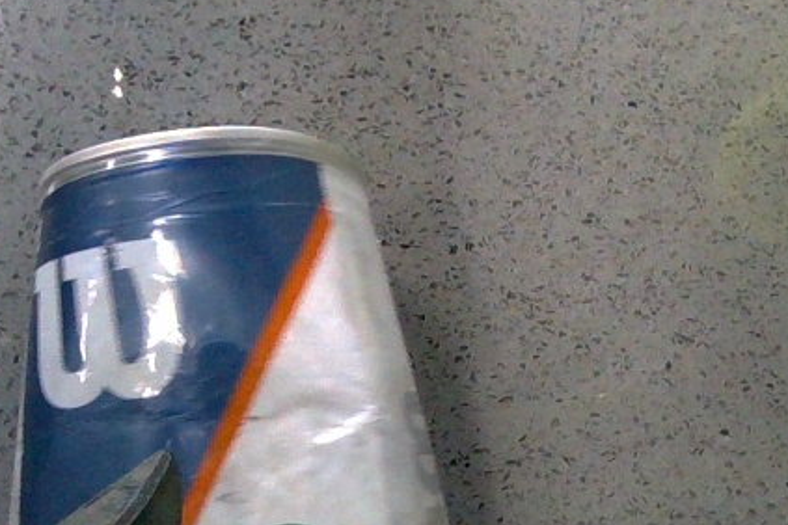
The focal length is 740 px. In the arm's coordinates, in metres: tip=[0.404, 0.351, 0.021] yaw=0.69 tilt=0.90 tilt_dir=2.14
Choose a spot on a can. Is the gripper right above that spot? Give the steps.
Can: at (217, 326)
Spot straight below the gripper: (422, 514)
Gap right in the image: about -0.042 m
Gap up in the image: about 0.033 m
Image right, in the arm's axes = (cos(yaw), sin(yaw)) = (cos(0.69), sin(0.69)) = (0.771, 0.637)
Image up, in the arm's axes = (-sin(yaw), cos(yaw)) = (-0.637, 0.771)
Move = gap right * image right + gap up * image up = -0.042 * (0.771, 0.637) + 0.033 * (-0.637, 0.771) = (-0.053, -0.001) m
New position = tip + move = (0.404, 0.351) + (-0.053, -0.001) = (0.351, 0.350) m
Length of the move = sqrt((-0.053)^2 + (-0.001)^2) = 0.053 m
Lined up (within 0.02 m)? 0.053 >= 0.02, so no
